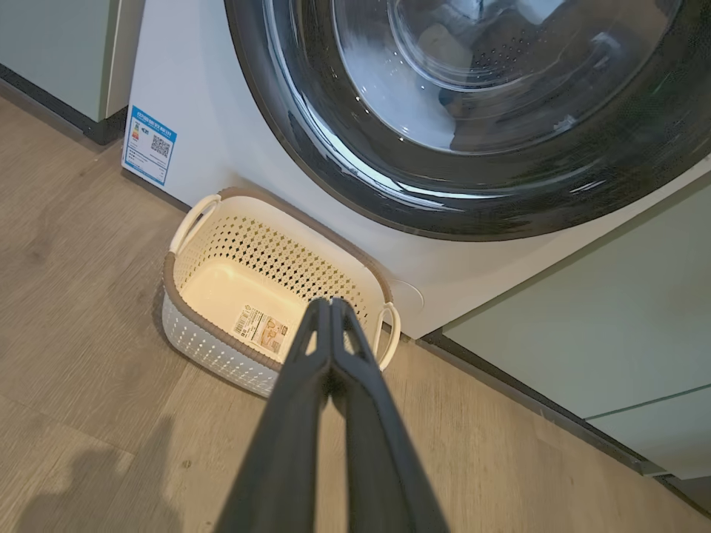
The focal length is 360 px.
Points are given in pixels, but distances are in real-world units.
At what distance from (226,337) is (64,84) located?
1.390 feet

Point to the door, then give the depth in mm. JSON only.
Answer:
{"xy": [488, 111], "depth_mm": 384}

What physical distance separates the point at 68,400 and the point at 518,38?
599 millimetres

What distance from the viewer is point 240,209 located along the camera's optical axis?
0.505 meters

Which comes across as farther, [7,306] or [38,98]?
[38,98]

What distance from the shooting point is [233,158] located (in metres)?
0.485

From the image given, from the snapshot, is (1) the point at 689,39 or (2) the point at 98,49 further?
(2) the point at 98,49

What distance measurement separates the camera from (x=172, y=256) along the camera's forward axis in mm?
380

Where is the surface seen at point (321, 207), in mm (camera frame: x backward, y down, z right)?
(-515, -84, -50)

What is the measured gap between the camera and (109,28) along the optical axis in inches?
15.26

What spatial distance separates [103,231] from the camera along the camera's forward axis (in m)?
0.502

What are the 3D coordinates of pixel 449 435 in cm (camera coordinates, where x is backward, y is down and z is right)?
(-66.1, 30.2, 16.6)

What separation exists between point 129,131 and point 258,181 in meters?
0.200

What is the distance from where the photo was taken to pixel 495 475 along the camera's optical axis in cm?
67.6

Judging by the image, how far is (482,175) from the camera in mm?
411

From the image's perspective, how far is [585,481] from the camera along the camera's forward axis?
2.696 ft

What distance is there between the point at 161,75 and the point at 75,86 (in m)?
0.146

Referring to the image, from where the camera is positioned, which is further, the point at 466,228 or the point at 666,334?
the point at 666,334
